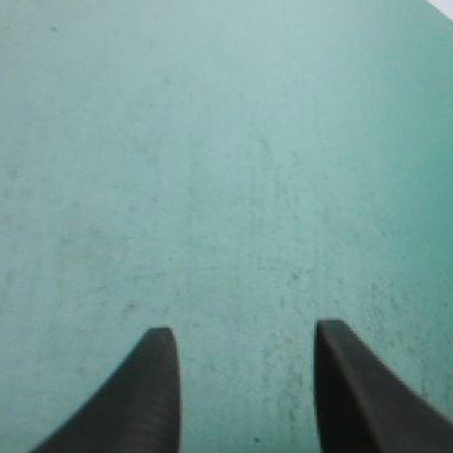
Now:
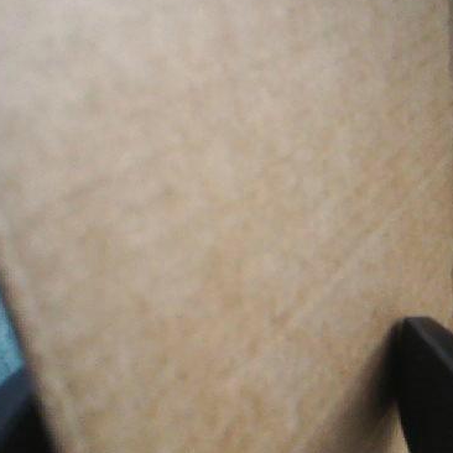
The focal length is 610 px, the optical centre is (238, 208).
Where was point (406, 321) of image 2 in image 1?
on the gripper
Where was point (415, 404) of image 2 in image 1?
on the gripper
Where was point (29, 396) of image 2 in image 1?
on the gripper
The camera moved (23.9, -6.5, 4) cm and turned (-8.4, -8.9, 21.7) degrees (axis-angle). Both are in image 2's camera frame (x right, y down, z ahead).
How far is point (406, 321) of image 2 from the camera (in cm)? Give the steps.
In image 1: it moves with the camera, so can't triangulate
Estimated depth ≈ 11.4 cm
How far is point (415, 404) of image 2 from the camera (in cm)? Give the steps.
In image 1: it moves with the camera, so can't triangulate
Estimated depth ≈ 10.9 cm
